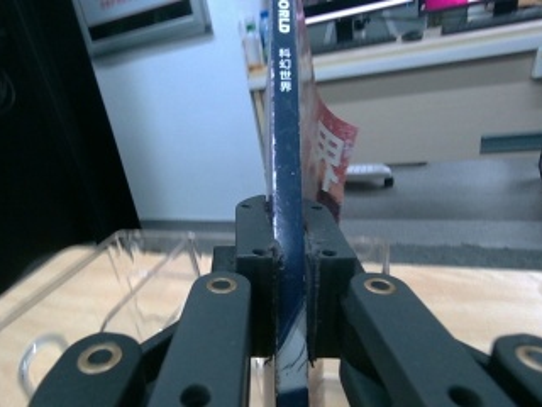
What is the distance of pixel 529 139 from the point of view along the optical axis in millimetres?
1288

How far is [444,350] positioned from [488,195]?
190.3cm

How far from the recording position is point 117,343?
0.193ft

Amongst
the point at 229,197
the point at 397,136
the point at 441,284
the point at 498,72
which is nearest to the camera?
the point at 441,284

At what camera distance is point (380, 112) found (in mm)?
1390

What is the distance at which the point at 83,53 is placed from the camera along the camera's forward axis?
56.69 inches

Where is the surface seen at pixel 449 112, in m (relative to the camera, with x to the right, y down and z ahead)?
(0.619, -0.316, 1.321)

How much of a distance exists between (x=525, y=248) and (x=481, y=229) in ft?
0.539

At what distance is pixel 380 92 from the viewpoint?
135.6cm

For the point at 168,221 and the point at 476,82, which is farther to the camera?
the point at 168,221

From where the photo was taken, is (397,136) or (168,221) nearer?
(397,136)

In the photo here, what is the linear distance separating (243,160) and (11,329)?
1450mm

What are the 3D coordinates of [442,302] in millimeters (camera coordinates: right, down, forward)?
(174, 101, 385)

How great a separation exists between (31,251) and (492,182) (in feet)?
7.018

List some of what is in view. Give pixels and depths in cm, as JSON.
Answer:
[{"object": "organizer", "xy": [99, 287], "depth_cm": 31.1}]

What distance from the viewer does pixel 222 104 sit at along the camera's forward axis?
156.8 cm

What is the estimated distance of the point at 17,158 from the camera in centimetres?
142.8

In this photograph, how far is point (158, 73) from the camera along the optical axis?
1.576 metres
